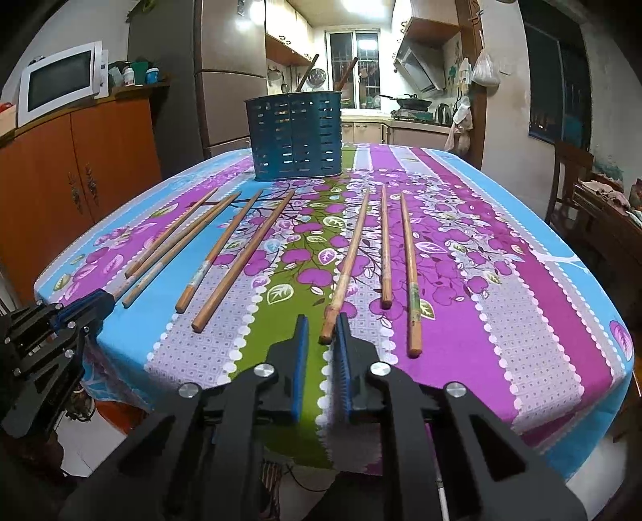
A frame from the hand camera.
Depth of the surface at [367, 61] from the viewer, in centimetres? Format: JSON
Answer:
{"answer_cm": 265.3}
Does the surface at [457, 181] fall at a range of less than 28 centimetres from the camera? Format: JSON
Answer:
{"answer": false}
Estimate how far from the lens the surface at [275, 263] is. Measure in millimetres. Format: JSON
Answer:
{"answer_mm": 187}
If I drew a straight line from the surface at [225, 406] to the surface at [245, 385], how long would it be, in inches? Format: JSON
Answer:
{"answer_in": 0.4}
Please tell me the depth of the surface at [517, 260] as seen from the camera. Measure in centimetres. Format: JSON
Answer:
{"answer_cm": 17.4}
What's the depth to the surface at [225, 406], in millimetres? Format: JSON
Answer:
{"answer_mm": 60}
